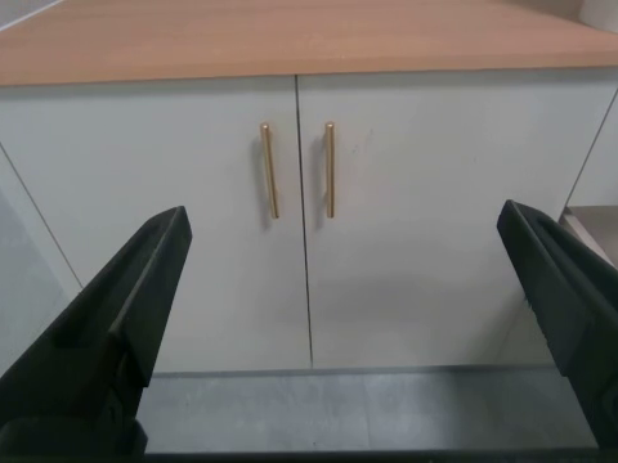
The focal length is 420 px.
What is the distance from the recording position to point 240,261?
0.691 metres

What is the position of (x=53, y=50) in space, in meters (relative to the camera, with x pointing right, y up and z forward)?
(-0.325, 0.229, 0.536)

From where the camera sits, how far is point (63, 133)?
539mm

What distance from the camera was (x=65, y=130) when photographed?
0.536 meters

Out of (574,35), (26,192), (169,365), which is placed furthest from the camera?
(169,365)

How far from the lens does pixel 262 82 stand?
1.620 feet

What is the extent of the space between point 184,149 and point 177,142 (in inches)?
0.54

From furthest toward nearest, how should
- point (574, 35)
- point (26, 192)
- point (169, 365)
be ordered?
1. point (169, 365)
2. point (26, 192)
3. point (574, 35)

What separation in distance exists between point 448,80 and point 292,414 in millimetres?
764

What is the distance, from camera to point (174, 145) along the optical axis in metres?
0.549

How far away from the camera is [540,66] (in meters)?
0.468

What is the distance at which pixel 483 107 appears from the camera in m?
0.515

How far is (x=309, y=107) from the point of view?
513mm

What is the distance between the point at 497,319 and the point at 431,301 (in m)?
0.149

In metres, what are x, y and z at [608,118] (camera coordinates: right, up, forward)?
(0.378, 0.143, 0.526)

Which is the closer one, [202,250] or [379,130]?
[379,130]

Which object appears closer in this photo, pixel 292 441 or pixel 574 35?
pixel 574 35

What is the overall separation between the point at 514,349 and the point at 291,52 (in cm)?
73.8

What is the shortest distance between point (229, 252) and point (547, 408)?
0.797 meters

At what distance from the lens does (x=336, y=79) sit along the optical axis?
1.607 ft

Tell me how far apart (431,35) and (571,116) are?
0.202 metres

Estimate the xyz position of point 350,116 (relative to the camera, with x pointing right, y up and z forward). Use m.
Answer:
(0.050, 0.142, 0.521)

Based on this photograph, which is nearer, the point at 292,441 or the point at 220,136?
the point at 220,136
